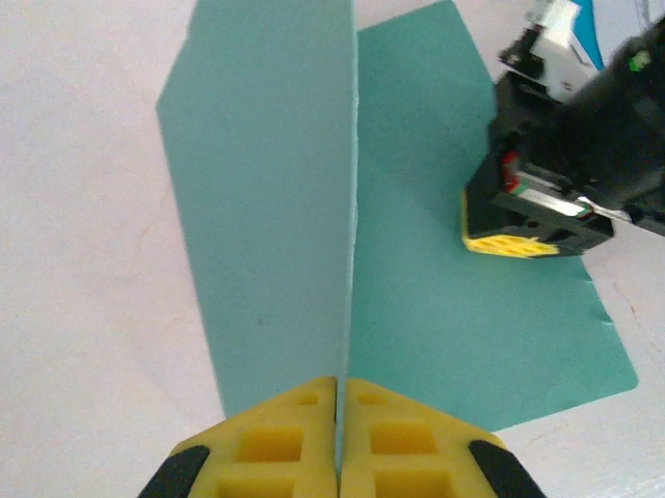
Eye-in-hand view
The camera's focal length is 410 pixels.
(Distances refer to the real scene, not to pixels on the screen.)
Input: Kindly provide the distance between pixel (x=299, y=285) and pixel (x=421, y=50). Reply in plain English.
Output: Somewhere around 20.0 centimetres.
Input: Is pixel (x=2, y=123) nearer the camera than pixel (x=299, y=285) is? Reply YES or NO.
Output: NO
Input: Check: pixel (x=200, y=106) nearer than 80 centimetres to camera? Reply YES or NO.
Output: YES
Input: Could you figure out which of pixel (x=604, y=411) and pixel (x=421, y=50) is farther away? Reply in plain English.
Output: The farther one is pixel (x=421, y=50).
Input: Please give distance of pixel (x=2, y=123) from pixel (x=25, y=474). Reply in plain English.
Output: Around 29.2 centimetres, point to point.
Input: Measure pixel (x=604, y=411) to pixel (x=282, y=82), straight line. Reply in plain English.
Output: The distance is about 30.9 centimetres.
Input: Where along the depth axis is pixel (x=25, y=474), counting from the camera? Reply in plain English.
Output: 28.8 centimetres, roughly.
